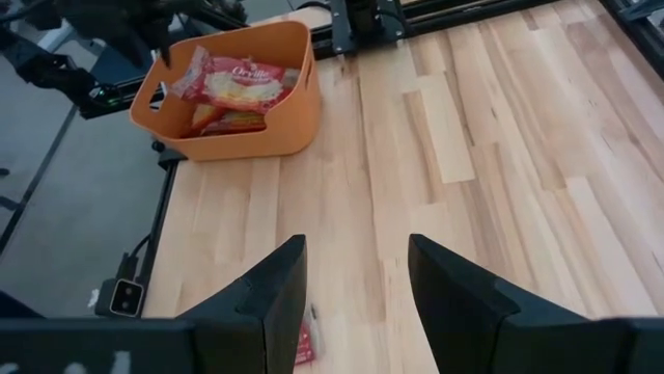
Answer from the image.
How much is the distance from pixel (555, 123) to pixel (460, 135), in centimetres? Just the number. 12.1
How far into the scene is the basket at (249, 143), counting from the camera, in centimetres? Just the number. 50.5
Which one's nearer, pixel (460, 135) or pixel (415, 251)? pixel (415, 251)
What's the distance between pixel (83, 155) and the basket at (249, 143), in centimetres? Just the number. 218.5
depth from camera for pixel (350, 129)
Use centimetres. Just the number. 53.1
